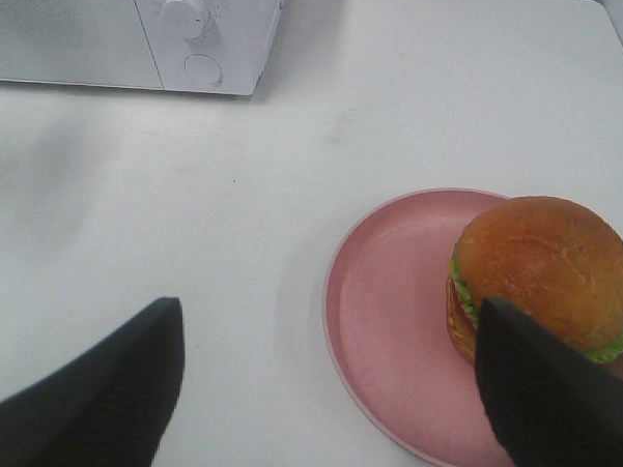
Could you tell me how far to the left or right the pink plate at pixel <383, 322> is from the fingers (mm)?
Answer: 41 mm right
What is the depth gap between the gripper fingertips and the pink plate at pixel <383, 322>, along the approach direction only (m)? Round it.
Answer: about 0.21 m
